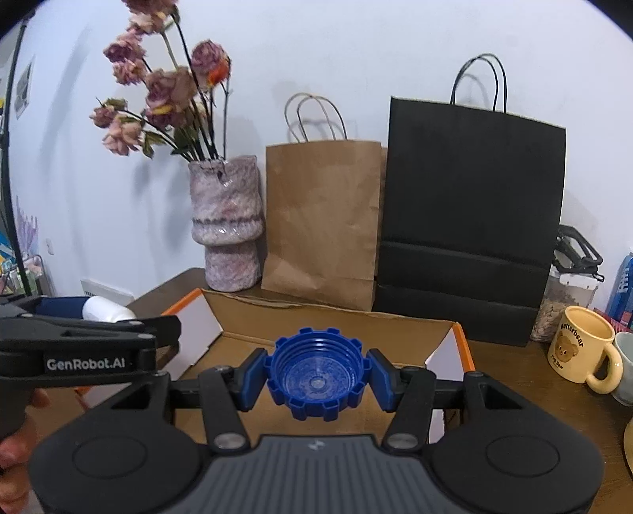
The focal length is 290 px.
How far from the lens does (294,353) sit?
0.462ft

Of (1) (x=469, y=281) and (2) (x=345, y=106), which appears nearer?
(1) (x=469, y=281)

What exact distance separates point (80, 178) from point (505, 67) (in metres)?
1.25

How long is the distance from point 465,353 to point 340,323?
0.15 m

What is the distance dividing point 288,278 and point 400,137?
0.988 ft

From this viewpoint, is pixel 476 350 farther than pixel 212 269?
No

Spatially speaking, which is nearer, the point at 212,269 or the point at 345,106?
the point at 345,106

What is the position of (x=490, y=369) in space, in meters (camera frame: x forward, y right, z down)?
(0.331, 0.229, 0.111)

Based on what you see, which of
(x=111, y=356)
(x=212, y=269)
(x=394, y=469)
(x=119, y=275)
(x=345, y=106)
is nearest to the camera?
(x=394, y=469)

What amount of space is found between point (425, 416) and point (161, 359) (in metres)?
0.31

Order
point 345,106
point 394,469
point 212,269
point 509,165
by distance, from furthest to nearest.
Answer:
point 212,269
point 345,106
point 509,165
point 394,469

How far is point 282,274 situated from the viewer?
52.5 cm

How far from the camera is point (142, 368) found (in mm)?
103

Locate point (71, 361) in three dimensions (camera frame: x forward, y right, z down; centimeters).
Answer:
(7.4, -8.8, 2.7)

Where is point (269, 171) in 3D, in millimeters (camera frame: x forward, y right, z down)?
(494, -86, -205)

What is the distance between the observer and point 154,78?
29.2 centimetres

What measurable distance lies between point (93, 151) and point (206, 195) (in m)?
0.67

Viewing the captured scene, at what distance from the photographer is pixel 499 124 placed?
28.3 centimetres

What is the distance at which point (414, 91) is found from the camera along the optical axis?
15.20 inches

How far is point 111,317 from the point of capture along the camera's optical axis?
166 millimetres

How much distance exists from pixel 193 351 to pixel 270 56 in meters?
0.53

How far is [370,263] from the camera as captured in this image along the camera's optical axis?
45.6cm

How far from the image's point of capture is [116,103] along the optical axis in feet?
1.35
